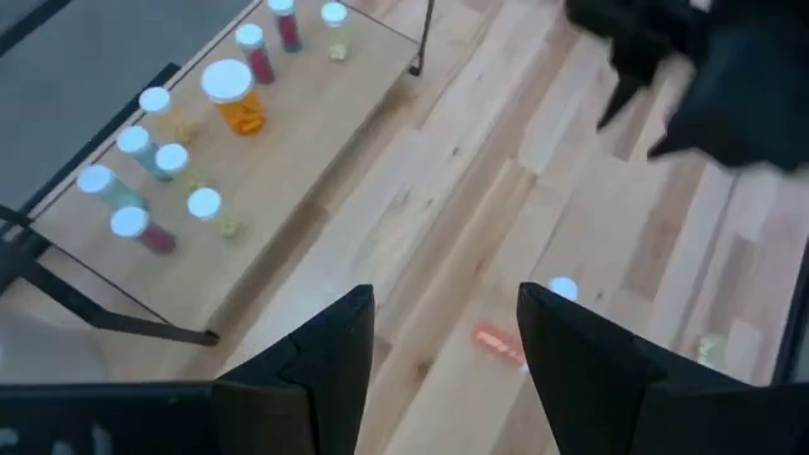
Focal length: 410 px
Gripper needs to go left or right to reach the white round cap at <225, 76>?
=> Left
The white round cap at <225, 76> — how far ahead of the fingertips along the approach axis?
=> 30.6 centimeters
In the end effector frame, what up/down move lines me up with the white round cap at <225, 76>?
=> 6.2 centimeters up
